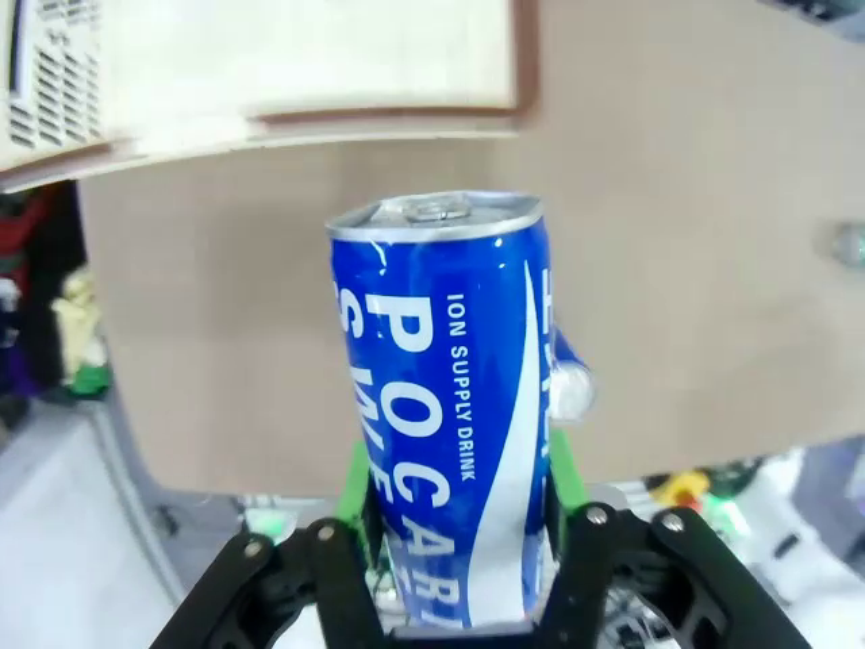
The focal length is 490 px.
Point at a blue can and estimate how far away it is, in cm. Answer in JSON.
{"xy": [442, 280], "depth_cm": 9.0}
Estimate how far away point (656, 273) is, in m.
0.483
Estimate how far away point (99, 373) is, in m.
1.288
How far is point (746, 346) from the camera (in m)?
0.525
